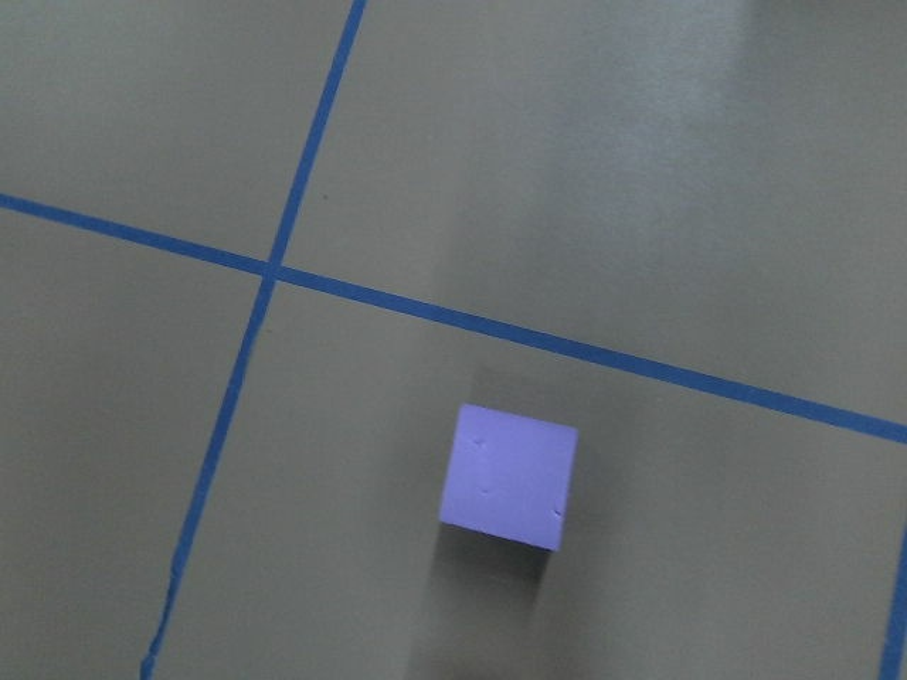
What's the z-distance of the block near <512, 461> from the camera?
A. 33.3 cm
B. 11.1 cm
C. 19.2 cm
A
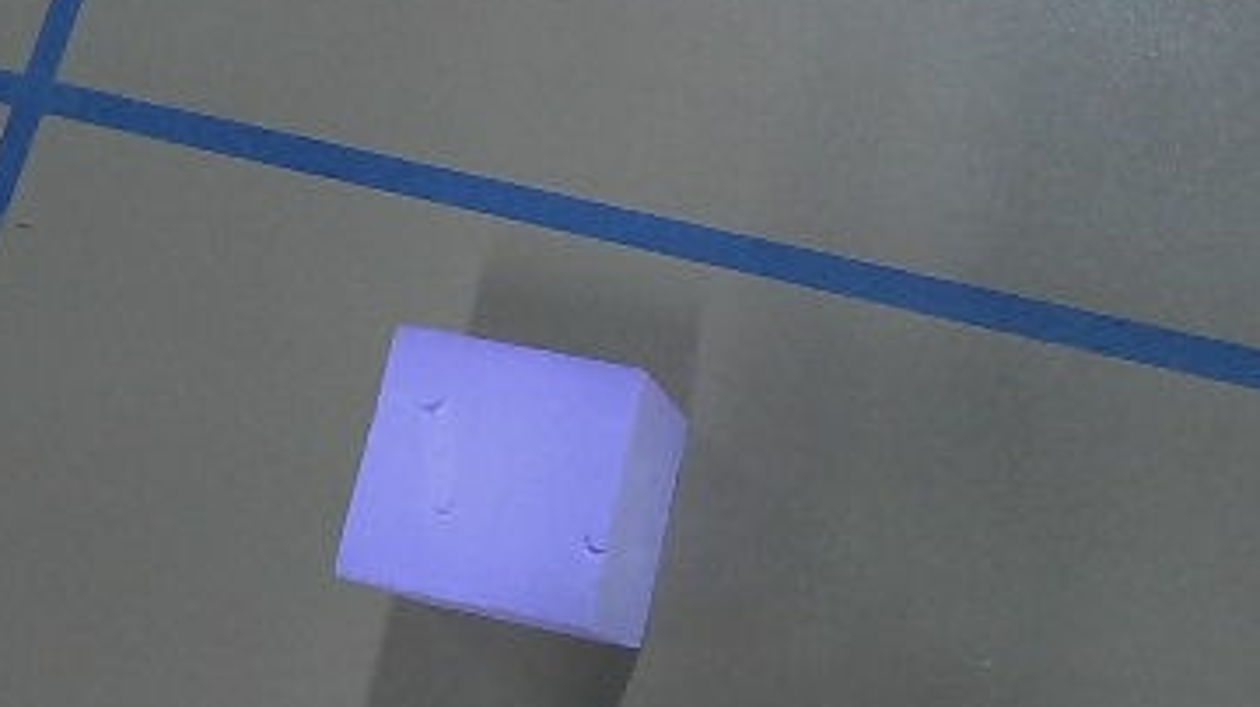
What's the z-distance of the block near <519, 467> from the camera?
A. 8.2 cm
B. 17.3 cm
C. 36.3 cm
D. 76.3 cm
C
